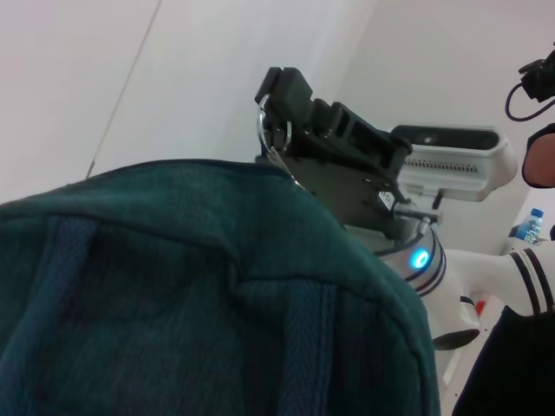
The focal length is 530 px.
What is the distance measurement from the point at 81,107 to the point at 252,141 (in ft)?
1.854

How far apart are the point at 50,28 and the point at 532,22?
4.852 ft

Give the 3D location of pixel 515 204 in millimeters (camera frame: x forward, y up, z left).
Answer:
(1575, 16, -718)

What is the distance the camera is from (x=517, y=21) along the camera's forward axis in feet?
5.119

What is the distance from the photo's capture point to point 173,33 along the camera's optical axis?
68.9 cm

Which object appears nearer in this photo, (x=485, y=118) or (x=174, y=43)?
(x=174, y=43)

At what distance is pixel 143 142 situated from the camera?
74.2 cm

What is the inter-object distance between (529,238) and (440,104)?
1.581 ft

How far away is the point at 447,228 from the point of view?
1596 mm

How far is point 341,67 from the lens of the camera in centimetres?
152.3

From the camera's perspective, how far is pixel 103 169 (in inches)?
27.01

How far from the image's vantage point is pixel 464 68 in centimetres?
158.0

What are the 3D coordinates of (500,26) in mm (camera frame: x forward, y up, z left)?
(1565, 541, -670)

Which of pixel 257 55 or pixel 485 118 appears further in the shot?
pixel 485 118

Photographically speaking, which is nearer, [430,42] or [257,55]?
[257,55]

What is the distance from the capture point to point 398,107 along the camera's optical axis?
1.603 meters

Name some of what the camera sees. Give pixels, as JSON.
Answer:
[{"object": "bag", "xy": [174, 287]}]

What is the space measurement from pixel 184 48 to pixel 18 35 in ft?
0.926
